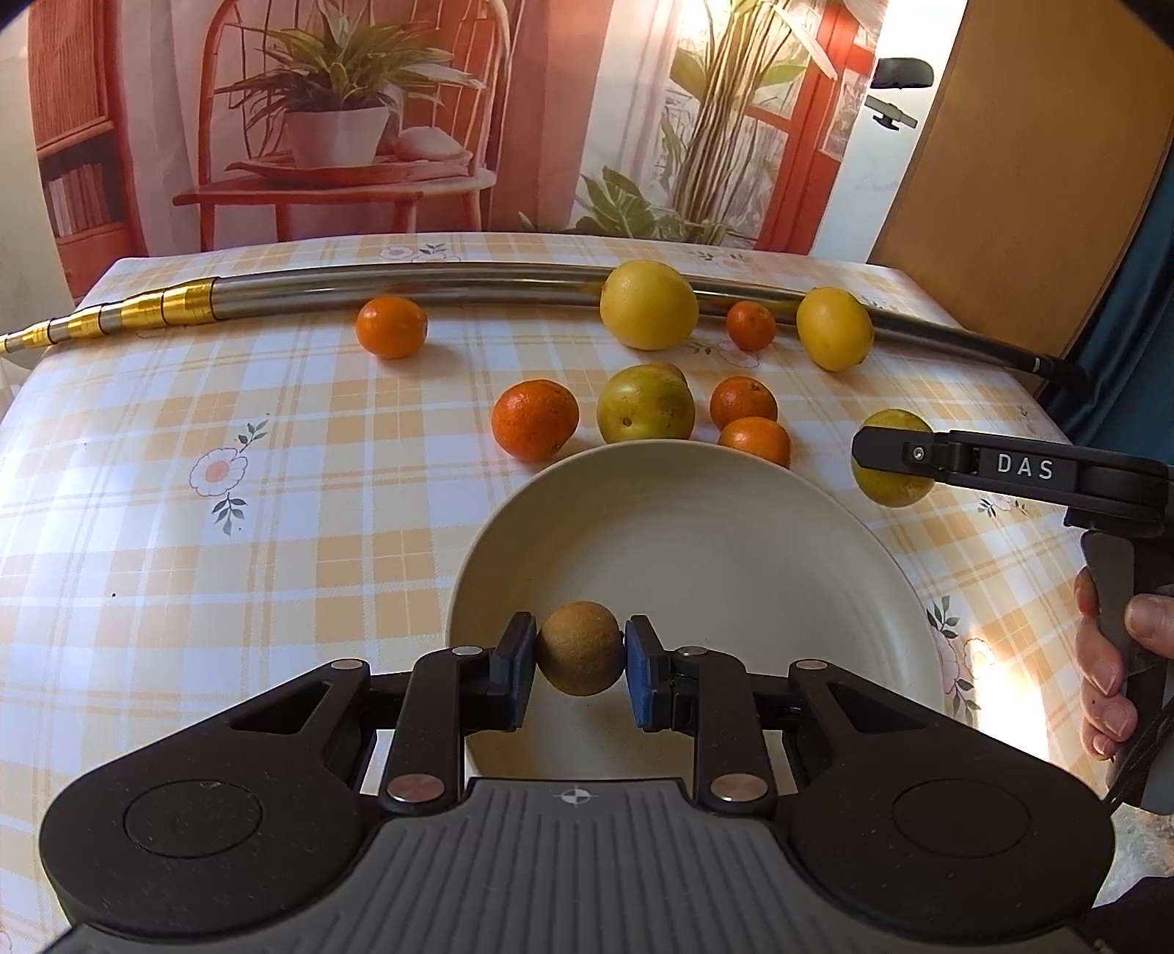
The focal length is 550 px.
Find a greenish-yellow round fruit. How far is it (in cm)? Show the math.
Pixel: (646, 403)
Edge pixels: (596, 405), (693, 399)
Size in pixels = √((693 - 596)² + (405 - 399)²) = 97 px
Actual size ≈ 4.5 cm
Distance = focal length · actual size / size in pixels = 550 · 4.5 / 97 = 25.5 cm
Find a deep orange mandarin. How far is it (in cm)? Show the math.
Pixel: (533, 417)
Edge pixels: (505, 451), (561, 385)
Size in pixels = √((561 - 505)² + (451 - 385)²) = 87 px
Actual size ≈ 3.8 cm
Distance = focal length · actual size / size in pixels = 550 · 3.8 / 87 = 24.0 cm
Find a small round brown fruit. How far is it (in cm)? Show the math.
Pixel: (580, 647)
Edge pixels: (581, 601), (581, 696)
Size in pixels = 696 - 601 = 95 px
Actual size ≈ 2.5 cm
Distance = focal length · actual size / size in pixels = 550 · 2.5 / 95 = 14.5 cm
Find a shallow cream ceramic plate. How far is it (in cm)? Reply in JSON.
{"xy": [843, 557], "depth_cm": 23.2}
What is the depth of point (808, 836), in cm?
4.9
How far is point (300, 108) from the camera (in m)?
0.498
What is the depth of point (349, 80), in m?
0.486
